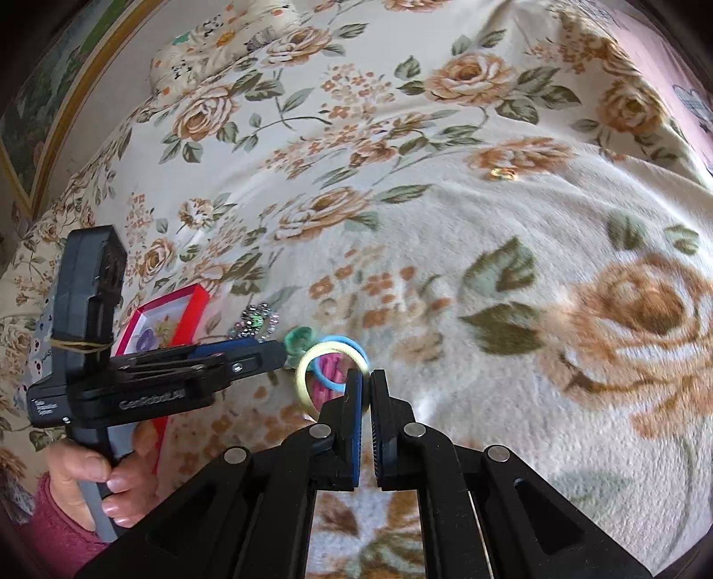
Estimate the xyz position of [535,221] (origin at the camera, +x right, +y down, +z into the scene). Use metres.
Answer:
(0.141, -0.069, 0.183)

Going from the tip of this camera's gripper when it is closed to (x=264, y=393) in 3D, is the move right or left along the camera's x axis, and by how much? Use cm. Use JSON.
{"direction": "left", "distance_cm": 7.4}

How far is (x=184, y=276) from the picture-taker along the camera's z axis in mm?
463

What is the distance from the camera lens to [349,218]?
29.7 cm

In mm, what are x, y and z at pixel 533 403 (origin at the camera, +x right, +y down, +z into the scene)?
(85, 48, 110)

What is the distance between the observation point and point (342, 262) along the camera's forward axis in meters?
0.26

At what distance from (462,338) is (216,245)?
485 millimetres

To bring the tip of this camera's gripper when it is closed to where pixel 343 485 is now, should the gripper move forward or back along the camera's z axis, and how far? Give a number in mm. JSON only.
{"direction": "back", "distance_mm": 64}

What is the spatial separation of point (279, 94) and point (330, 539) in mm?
650

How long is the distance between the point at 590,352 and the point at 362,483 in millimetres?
139

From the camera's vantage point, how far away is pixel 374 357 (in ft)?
0.58

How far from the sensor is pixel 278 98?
1.381ft

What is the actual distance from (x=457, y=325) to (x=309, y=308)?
13.0 cm

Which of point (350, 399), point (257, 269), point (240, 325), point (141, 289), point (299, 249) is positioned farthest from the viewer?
point (141, 289)

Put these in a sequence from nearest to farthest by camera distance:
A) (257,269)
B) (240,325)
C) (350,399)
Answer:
(350,399) → (240,325) → (257,269)

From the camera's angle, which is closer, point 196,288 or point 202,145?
point 196,288

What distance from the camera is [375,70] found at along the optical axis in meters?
0.38

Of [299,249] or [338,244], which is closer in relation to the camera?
[338,244]

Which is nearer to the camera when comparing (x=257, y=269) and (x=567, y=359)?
(x=567, y=359)

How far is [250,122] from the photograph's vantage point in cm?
44.6

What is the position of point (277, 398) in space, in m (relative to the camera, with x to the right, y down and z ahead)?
(-0.061, 0.067, 0.184)

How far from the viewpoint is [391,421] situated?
83 mm

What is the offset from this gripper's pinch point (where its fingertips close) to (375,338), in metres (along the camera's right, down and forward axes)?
(0.009, -0.014, 0.056)

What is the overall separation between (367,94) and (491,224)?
0.41 meters

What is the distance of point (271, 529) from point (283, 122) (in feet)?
1.97

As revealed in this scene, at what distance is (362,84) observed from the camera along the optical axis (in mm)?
403

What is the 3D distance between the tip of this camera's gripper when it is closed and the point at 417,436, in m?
0.06
